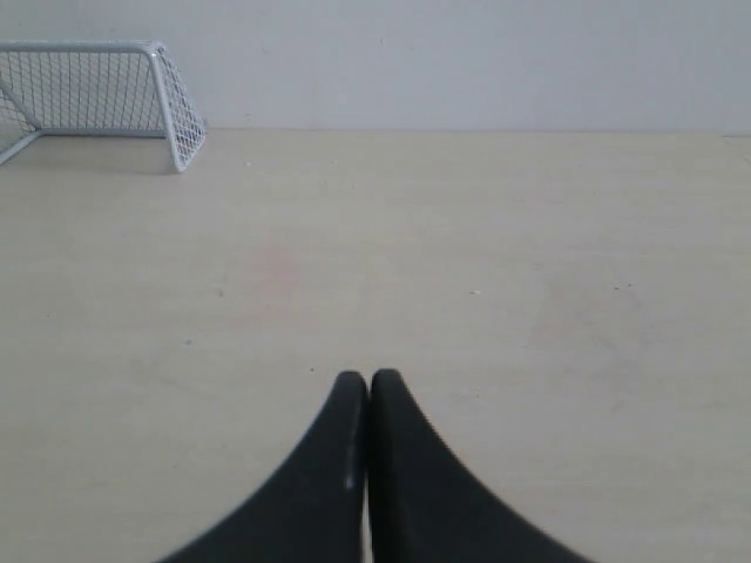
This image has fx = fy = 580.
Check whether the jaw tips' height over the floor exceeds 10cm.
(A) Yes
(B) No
A
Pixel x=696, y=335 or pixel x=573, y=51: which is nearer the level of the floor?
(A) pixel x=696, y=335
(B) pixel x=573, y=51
A
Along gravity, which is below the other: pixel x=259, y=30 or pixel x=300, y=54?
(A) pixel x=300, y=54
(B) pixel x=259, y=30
A
